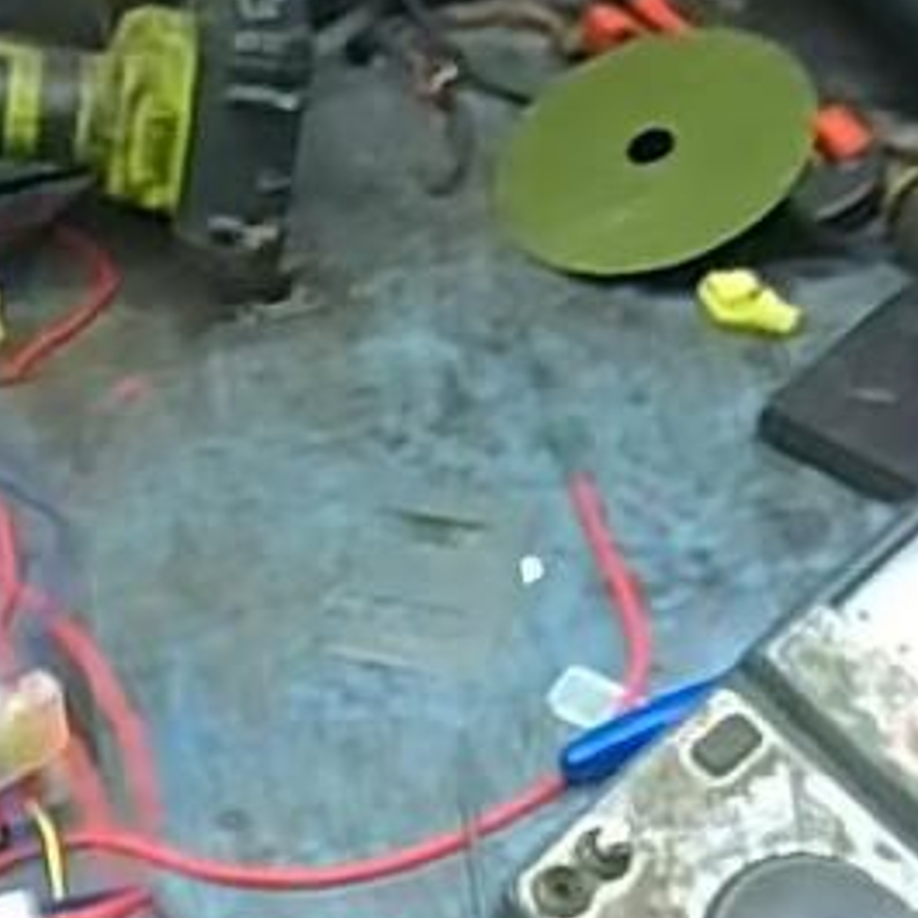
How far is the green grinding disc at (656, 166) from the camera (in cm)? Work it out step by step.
Opposite edges: (499, 217), (816, 91)
Actual size ≈ 11.0 cm
Size in the image = √((816 - 499)² + (217 - 91)²) = 341 px
Focal length ≈ 1940 px
Distance from the camera = focal length × actual size / size in the image = 1940 × 11.0 / 341 = 62.6 cm
